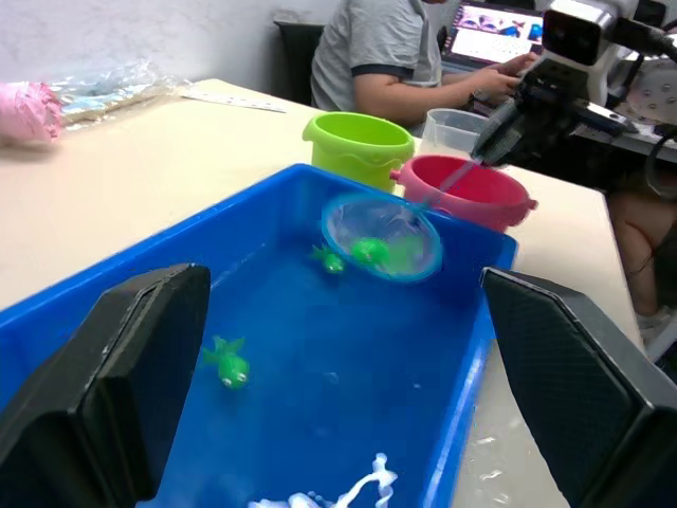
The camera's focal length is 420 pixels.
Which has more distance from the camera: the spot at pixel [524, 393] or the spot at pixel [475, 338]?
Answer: The spot at pixel [475, 338].
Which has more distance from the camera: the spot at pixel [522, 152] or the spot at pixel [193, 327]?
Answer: The spot at pixel [522, 152].
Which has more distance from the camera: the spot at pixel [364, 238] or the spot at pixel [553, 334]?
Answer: The spot at pixel [364, 238].
